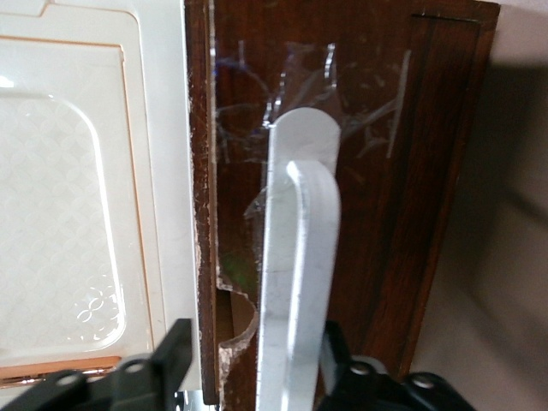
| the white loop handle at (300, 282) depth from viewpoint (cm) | 13 |
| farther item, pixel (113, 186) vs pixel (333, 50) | pixel (113, 186) |
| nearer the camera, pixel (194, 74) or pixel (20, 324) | pixel (194, 74) |
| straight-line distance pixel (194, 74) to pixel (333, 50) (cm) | 11 |
